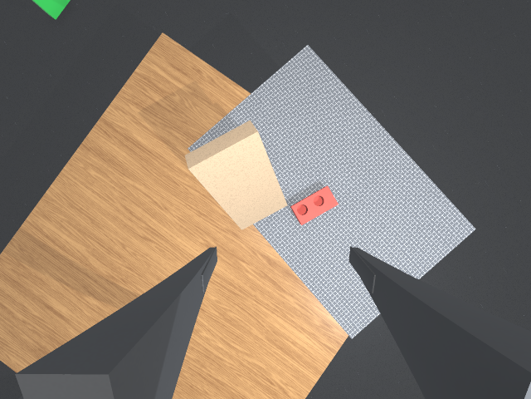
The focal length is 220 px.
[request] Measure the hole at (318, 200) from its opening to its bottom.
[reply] Around 2 cm.
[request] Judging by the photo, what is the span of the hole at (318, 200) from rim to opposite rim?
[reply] Around 3 cm.
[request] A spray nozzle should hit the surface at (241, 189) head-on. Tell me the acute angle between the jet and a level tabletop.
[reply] Around 36°.
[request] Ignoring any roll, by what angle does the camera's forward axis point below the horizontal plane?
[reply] Around 88°.
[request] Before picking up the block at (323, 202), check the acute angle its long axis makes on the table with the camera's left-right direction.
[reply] Around 30°.
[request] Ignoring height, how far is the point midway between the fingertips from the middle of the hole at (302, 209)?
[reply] Around 8 cm.
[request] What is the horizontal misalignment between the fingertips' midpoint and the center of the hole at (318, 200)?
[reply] Around 12 cm.
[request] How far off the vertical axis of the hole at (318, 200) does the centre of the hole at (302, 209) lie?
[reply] Around 5 cm.
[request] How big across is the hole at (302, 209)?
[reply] Around 3 cm.
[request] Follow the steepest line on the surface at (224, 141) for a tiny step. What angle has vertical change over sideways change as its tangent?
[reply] Around 36°.
